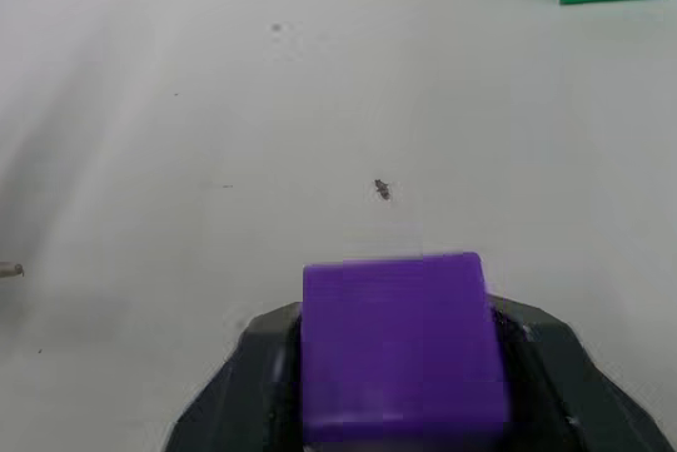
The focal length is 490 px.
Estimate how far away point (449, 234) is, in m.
0.115
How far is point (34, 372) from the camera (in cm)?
11.2
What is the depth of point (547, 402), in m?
0.063
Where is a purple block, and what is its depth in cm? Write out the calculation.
Location: (402, 374)
Edges: (302, 370), (499, 356)
Span in pixels = √((499 − 302)² + (370 − 356)²) = 197 px
True span ≈ 2.9 cm
Depth = focal length × true span ÷ span in pixels = 490 × 2.9 ÷ 197 = 7.2 cm
